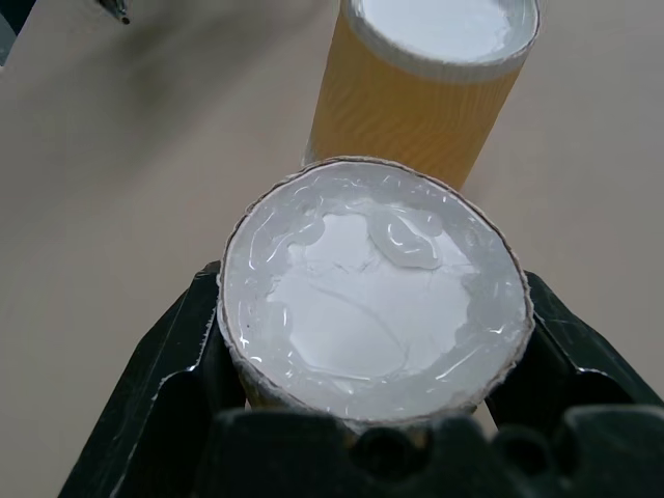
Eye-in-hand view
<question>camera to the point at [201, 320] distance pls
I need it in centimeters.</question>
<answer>6.8 cm</answer>
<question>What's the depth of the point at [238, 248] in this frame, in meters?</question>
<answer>0.074 m</answer>
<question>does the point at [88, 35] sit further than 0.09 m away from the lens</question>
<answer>yes</answer>
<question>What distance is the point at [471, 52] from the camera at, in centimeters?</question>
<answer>10.1 cm</answer>
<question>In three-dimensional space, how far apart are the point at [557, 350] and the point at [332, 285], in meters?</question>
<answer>0.037 m</answer>
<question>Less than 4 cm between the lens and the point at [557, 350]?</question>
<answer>no</answer>
